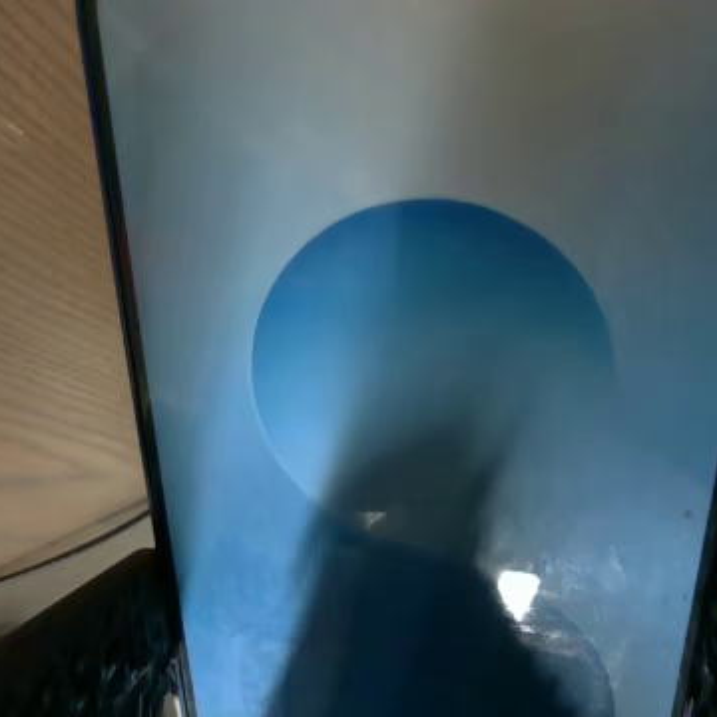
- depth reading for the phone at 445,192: 69 millimetres
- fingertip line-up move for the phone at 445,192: 2 millimetres to the right, 58 millimetres up
